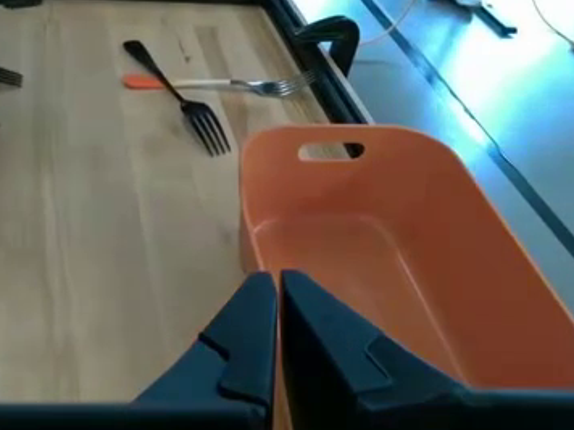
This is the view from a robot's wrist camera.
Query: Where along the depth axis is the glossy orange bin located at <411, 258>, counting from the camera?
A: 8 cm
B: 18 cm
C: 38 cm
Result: C: 38 cm
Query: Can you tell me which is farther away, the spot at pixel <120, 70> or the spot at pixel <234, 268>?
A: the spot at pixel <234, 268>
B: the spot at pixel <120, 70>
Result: B: the spot at pixel <120, 70>
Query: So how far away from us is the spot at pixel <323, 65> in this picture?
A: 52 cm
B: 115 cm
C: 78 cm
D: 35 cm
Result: A: 52 cm
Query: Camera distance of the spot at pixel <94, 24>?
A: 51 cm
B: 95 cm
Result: A: 51 cm
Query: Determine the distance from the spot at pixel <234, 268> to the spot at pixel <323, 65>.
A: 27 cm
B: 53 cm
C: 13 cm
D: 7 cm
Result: A: 27 cm
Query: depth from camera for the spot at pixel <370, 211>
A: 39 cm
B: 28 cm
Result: A: 39 cm
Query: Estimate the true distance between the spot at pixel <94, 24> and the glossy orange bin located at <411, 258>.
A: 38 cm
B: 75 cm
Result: A: 38 cm
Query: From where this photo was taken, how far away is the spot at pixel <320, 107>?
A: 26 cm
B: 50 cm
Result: B: 50 cm
